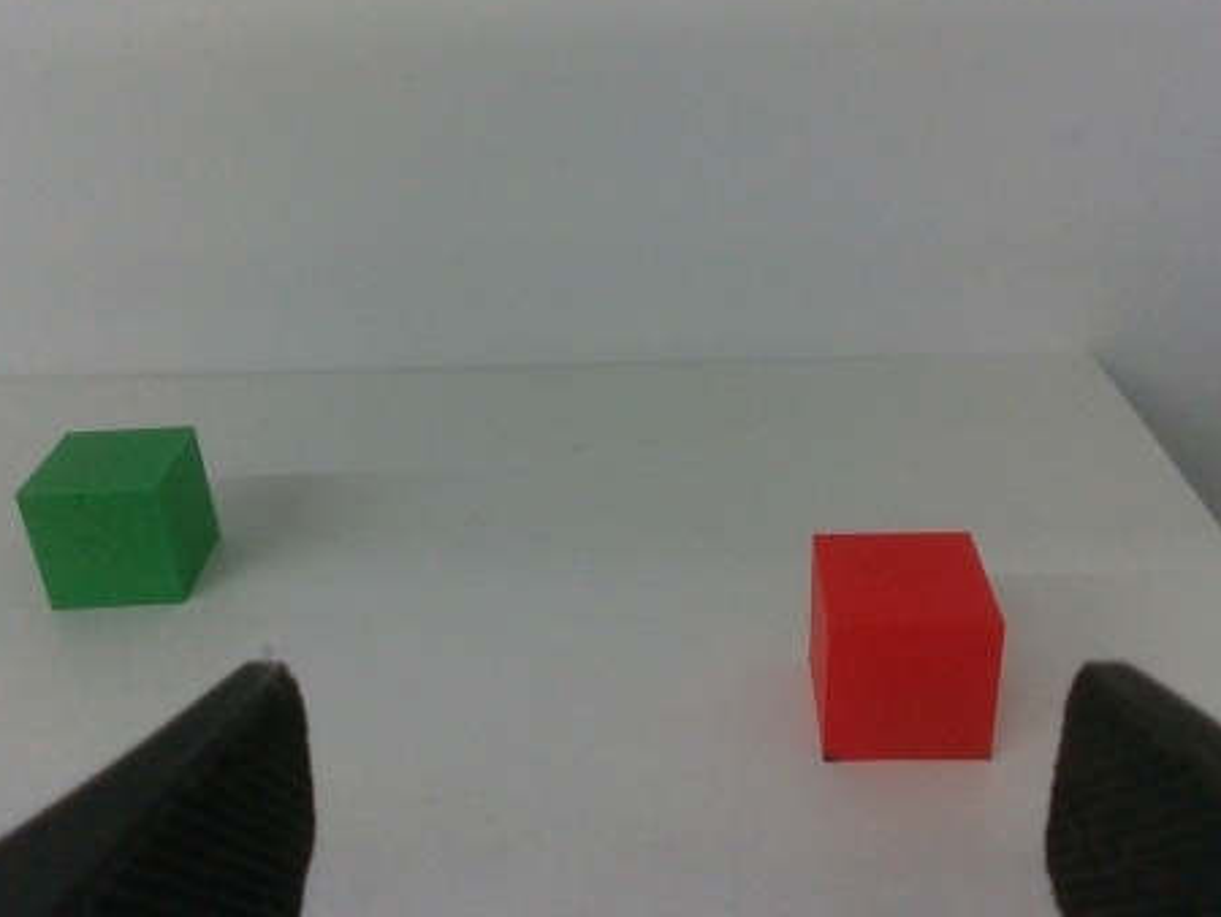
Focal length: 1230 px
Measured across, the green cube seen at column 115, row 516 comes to 68 millimeters.
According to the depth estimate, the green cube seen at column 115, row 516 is 449 millimeters from the camera.
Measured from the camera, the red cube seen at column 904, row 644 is 350 millimeters away.
